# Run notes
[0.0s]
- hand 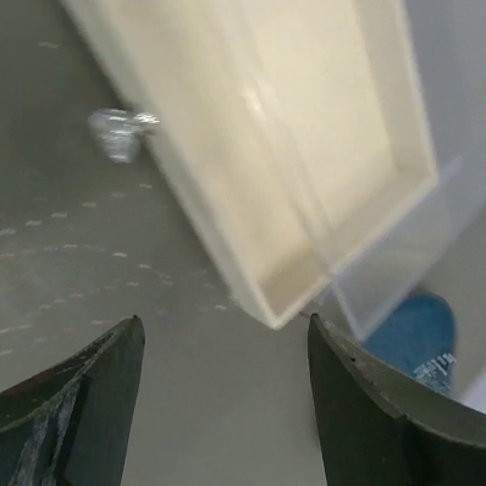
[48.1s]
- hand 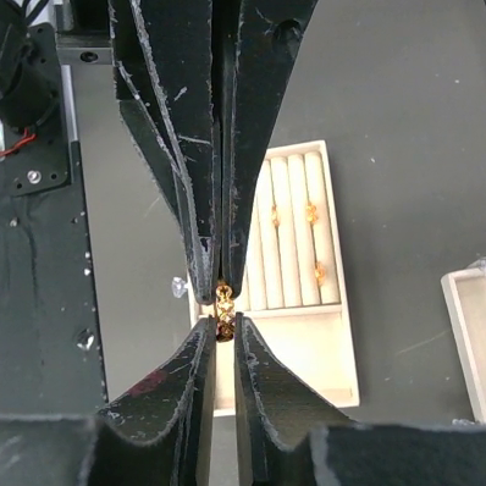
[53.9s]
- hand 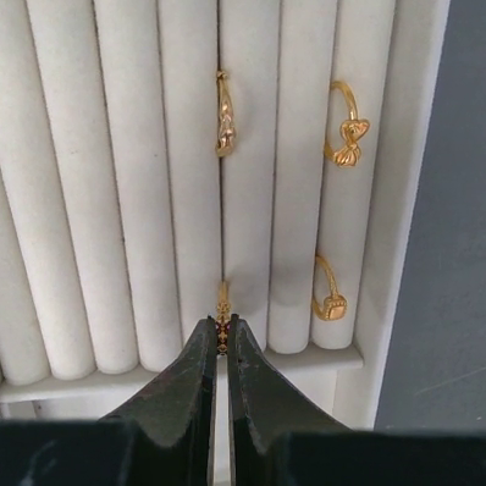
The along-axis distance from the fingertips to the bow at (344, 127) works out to 0.024 m.
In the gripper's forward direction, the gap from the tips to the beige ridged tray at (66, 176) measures 0.022 m.
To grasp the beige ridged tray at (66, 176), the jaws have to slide left.
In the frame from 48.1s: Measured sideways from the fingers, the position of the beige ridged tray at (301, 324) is 0.060 m to the right.
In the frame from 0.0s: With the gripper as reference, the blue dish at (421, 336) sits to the right.
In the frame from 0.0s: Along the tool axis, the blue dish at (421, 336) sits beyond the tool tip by 0.130 m.
